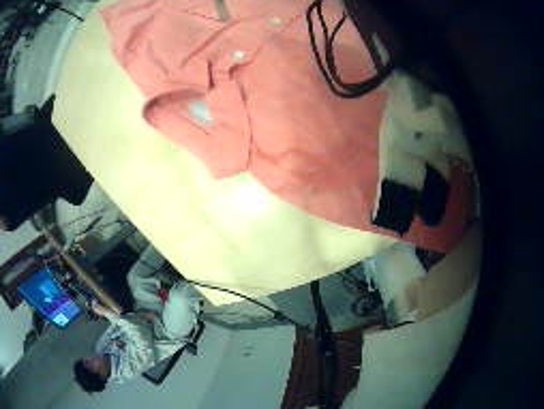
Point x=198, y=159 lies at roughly 9 inches from the camera.
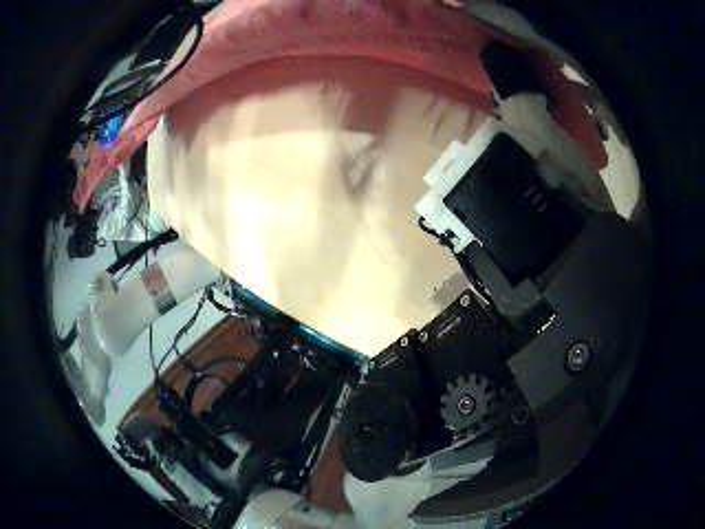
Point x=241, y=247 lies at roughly 7 inches from the camera.
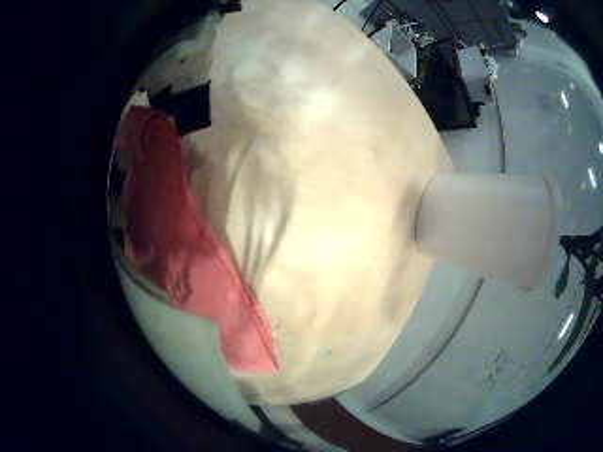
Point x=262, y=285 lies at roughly 3 inches from the camera.
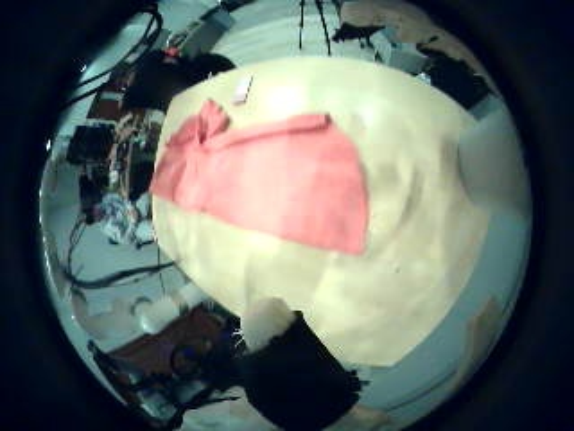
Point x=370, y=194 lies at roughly 8 inches from the camera.
